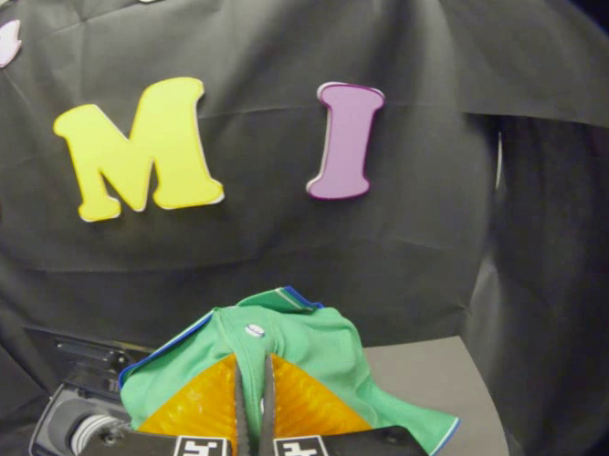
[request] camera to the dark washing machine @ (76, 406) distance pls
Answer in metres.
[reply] 0.371
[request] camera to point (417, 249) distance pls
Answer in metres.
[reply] 0.665
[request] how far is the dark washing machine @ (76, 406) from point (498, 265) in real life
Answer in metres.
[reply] 1.078
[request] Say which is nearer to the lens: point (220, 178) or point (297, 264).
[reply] point (220, 178)
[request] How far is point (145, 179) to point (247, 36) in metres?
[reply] 0.397
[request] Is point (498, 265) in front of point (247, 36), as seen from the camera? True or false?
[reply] False.
